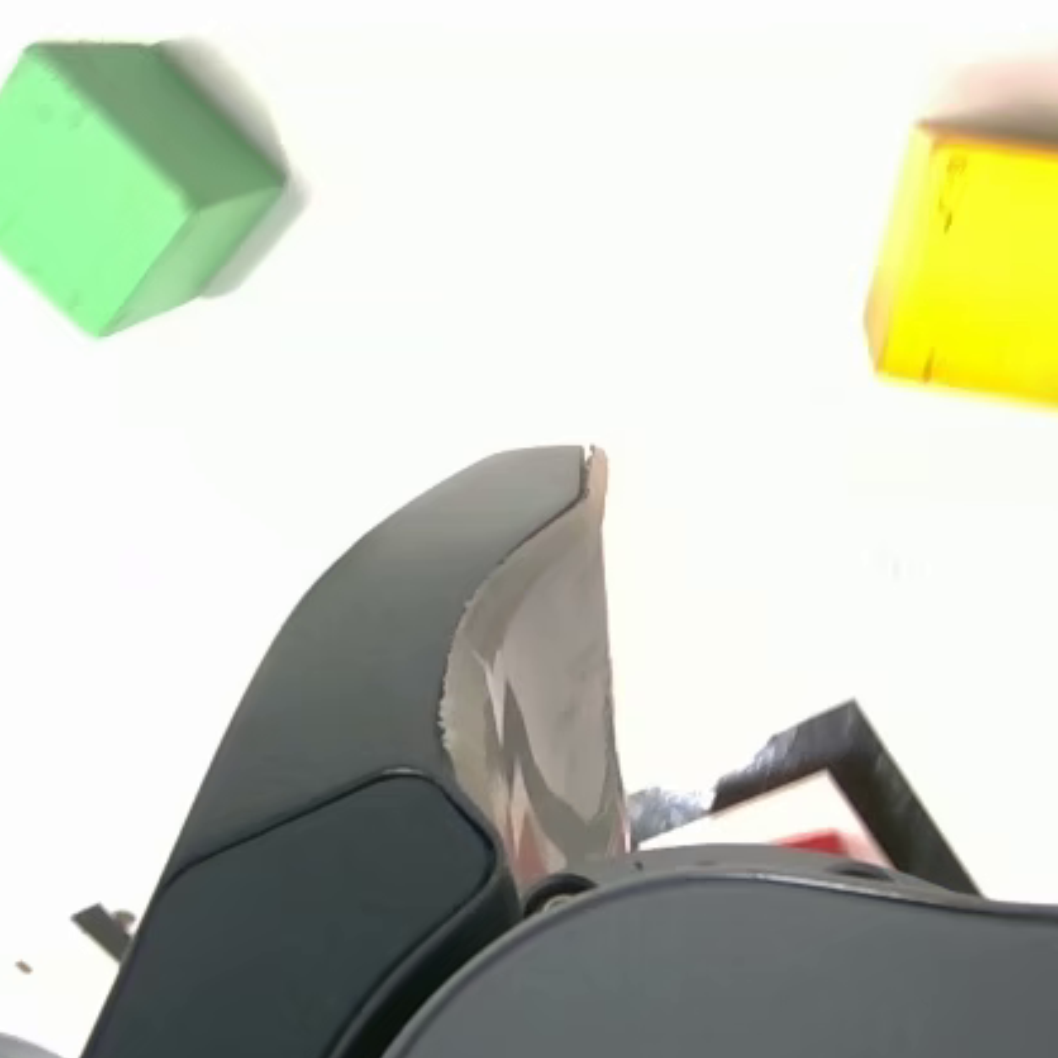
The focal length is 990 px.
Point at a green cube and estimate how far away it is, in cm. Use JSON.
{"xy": [112, 183], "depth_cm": 18.5}
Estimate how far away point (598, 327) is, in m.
0.221
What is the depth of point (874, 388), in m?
0.216
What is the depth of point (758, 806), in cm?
27.2
